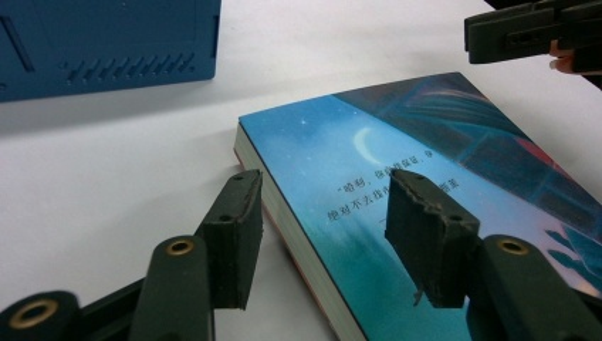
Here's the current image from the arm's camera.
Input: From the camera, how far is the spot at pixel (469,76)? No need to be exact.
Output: approx. 295 mm
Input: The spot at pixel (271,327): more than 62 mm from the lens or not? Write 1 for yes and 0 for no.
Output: 1
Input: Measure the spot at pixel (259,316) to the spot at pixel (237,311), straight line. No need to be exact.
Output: approx. 8 mm
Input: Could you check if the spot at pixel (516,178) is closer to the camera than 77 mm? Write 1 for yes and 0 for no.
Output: 0
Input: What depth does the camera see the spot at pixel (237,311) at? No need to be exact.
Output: approx. 117 mm
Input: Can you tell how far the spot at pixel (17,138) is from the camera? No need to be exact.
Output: approx. 130 mm
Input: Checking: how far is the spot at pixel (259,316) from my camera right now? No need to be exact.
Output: approx. 117 mm
